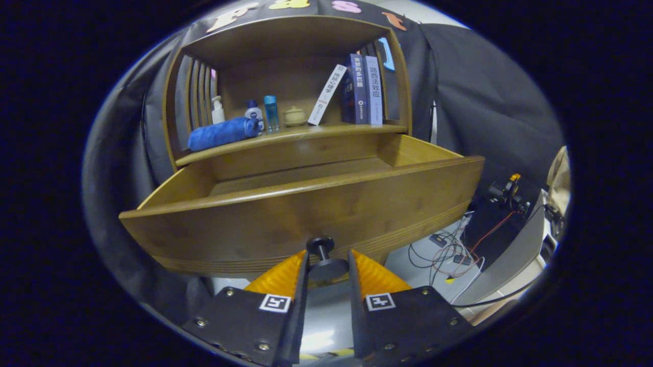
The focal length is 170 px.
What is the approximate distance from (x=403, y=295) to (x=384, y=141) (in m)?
0.444

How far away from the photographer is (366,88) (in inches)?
14.60

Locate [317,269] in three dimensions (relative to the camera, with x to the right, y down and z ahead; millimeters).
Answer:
(-10, 71, 117)

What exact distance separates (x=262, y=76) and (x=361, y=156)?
1.667 feet

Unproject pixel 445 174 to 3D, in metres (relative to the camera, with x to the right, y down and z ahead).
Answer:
(0.130, -0.020, 0.157)

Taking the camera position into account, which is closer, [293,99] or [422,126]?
[293,99]

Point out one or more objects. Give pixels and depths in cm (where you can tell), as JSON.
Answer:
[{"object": "dark knob", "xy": [325, 257]}, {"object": "countertop", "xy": [285, 137], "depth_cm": 28.7}, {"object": "wooden drawer", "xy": [306, 204], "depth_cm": 12.5}, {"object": "small pot", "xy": [294, 116], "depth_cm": 47.3}, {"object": "rolled blue towel", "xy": [223, 133], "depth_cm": 28.8}]

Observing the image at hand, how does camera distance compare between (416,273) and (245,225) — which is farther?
(416,273)

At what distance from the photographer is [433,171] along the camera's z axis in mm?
148

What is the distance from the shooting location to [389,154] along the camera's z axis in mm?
424

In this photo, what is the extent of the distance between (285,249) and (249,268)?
2.28 inches

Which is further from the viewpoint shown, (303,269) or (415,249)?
(415,249)

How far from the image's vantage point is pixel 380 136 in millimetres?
444

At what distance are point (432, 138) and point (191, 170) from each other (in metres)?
1.318

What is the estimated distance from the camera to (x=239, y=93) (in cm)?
45.1

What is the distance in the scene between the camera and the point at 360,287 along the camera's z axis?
0.083 m

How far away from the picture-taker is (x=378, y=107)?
38.0 cm

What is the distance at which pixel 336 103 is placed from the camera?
0.562 m
